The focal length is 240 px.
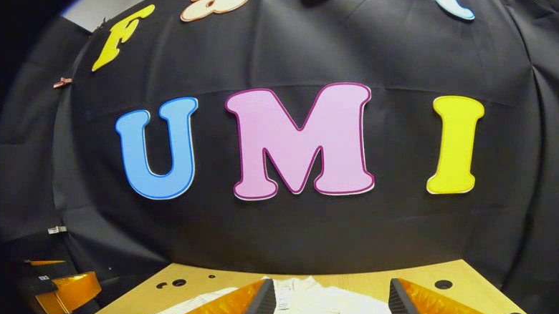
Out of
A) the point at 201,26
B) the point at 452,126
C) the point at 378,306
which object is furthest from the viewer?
the point at 201,26

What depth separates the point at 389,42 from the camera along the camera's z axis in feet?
1.665

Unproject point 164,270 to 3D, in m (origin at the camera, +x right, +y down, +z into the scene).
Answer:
(-0.482, 0.469, 0.721)

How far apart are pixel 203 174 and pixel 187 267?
18.41 inches

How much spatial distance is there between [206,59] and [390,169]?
2.007ft

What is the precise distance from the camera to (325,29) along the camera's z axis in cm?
53.3

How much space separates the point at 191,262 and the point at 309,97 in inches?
29.76

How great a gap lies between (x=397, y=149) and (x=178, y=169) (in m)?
0.598

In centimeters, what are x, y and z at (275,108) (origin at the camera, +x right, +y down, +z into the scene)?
(-1.3, -13.7, 56.0)

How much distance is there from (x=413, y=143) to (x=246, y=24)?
599 millimetres

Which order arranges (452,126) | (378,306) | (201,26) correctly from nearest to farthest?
(378,306) → (452,126) → (201,26)

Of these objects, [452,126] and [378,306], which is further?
[452,126]

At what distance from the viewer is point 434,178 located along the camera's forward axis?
0.521 metres

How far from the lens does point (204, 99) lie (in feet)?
1.927

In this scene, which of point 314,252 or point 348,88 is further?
point 314,252

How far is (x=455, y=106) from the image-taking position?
0.486 meters

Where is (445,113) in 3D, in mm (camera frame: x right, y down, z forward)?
(435, -151, 494)

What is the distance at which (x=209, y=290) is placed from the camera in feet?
1.945

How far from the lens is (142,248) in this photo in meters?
0.735

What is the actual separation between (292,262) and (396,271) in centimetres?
34.7

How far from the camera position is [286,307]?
1.572 feet

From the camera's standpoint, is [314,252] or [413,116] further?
[314,252]

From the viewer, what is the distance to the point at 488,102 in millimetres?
465
